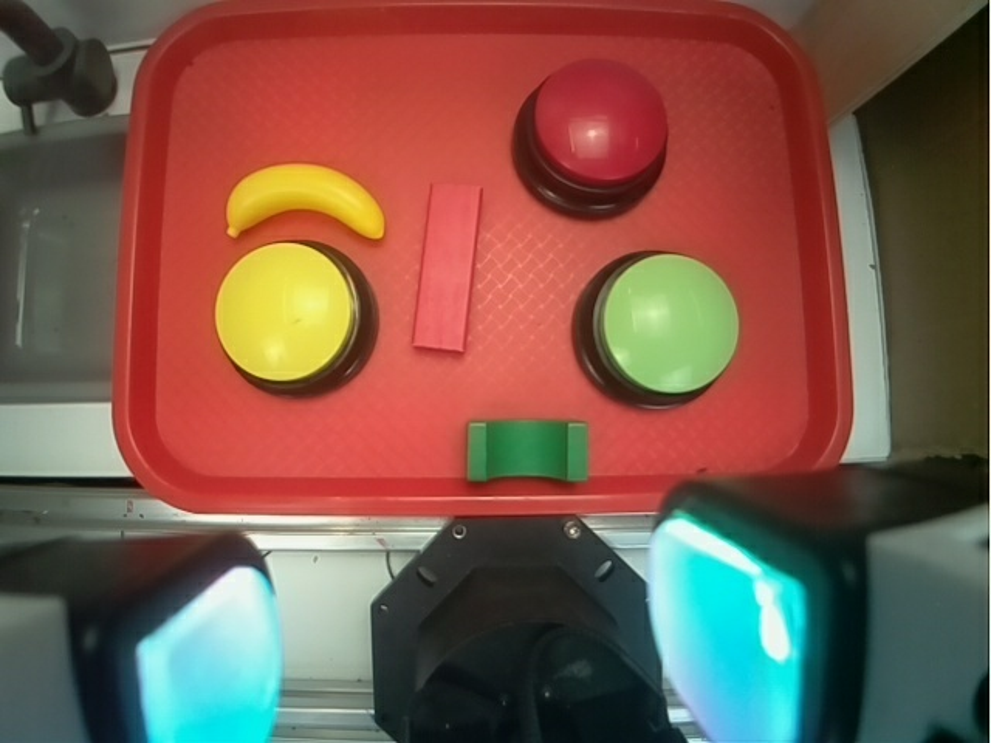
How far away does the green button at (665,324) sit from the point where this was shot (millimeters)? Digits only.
257
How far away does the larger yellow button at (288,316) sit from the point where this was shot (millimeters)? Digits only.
247
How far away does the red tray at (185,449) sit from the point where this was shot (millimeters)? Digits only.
279
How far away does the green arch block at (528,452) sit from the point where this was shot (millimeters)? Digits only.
265
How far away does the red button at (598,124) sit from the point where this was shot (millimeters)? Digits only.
262
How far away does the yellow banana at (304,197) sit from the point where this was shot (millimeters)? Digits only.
274
